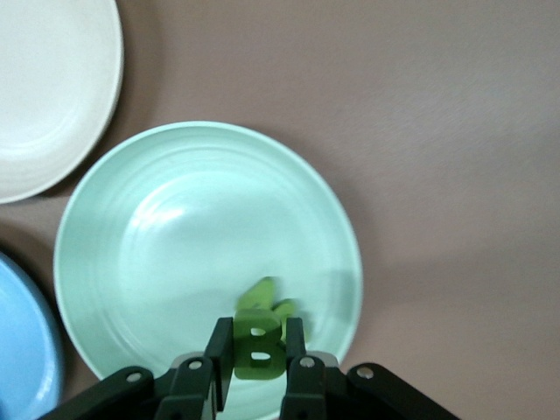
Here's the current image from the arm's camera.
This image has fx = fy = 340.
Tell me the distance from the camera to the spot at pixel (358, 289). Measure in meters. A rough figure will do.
0.20
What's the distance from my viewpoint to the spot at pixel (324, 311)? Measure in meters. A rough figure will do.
0.22
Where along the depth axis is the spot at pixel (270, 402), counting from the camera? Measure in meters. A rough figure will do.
0.22
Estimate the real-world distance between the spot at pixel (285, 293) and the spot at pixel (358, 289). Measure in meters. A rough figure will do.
0.05
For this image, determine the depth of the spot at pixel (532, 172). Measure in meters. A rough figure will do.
0.21
